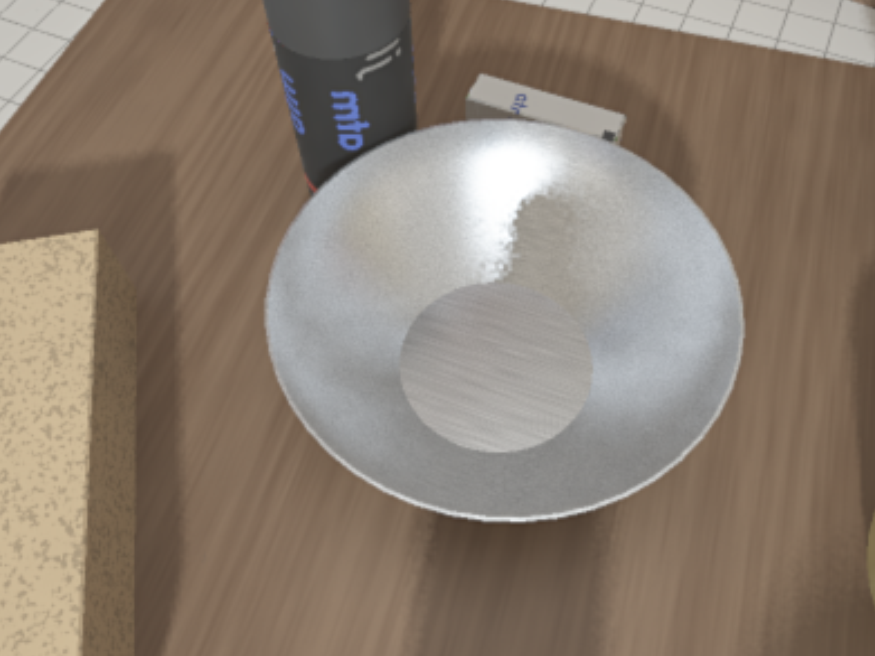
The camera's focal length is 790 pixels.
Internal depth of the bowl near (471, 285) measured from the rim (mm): 45
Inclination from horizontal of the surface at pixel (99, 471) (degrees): 89
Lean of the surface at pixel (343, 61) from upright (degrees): 1
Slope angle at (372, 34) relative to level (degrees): 90
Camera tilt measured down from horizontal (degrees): 59
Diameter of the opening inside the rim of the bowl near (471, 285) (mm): 140
